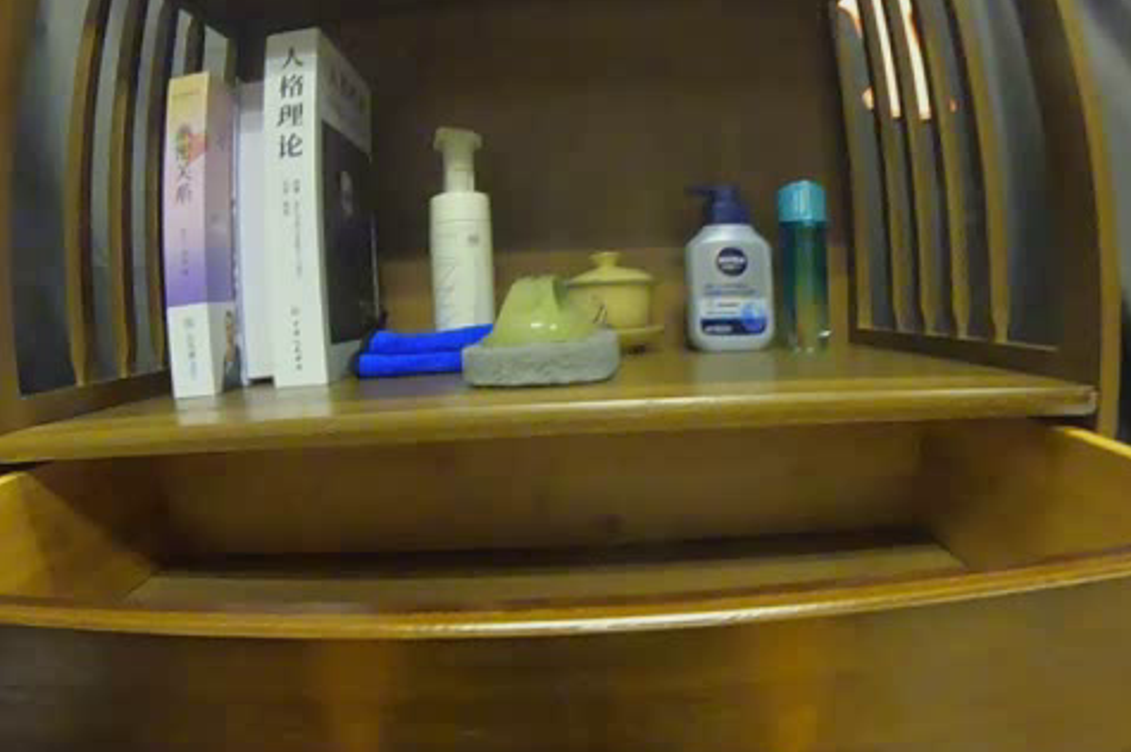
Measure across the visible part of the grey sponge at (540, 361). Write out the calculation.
True span ~ 7.8 cm
Opposite edges: (463, 371), (618, 352)
Apparent span = sqrt((618 - 463)**2 + (371 - 352)**2) = 156 px
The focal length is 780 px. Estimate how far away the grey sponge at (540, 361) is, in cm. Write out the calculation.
Distance = focal length * true span / apparent span = 780 * 7.8 / 156 = 39.0 cm
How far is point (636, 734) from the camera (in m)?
0.14
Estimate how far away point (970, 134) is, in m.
0.37
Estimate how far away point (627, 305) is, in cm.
53.9
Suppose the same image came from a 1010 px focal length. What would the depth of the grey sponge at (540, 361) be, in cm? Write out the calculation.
Distance = focal length * true span / apparent span = 1010 * 7.8 / 156 = 50.5 cm
